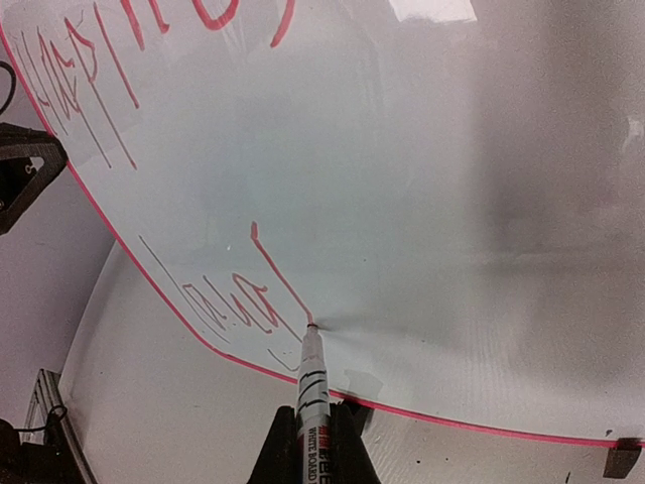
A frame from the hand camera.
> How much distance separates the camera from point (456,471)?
0.156 m
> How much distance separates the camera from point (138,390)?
0.331 m
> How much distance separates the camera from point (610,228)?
0.056 m
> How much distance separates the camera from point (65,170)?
0.437 m
